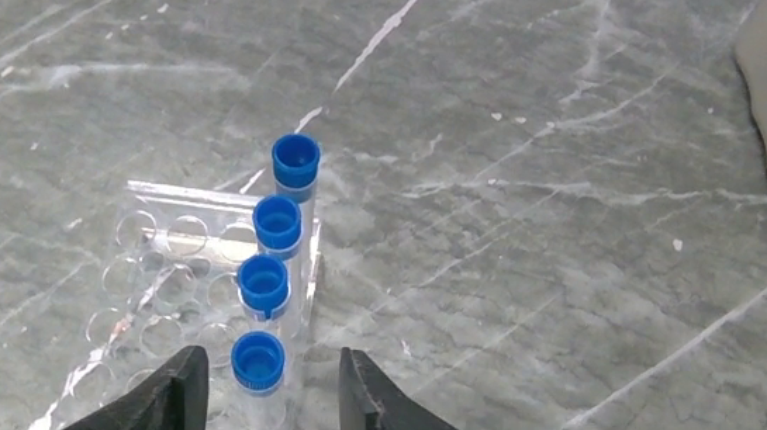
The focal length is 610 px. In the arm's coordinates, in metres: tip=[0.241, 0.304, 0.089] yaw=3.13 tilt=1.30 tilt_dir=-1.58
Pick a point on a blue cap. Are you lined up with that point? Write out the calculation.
Blue cap: pixel (258, 354)
Spot straight below the gripper: (273, 366)
Offset right in the image: about -0.004 m
Offset up in the image: about 0.002 m
Image right, in the arm's axes = (cos(yaw), sin(yaw)) = (cos(3.13), sin(3.13)) = (-1.000, 0.012)
Image up, in the arm's axes = (-sin(yaw), cos(yaw)) = (-0.012, -1.000)
Move = offset right * image right + offset up * image up = -0.004 * (-1.000, 0.012) + 0.002 * (-0.012, -1.000) = (0.004, -0.002) m
New position = tip + move = (0.241, 0.304) + (0.004, -0.002) = (0.245, 0.302) m
Length of the move = sqrt(0.004^2 + (-0.002)^2) = 0.004 m
Lined up (within 0.02 m)? 0.004 < 0.02, so yes
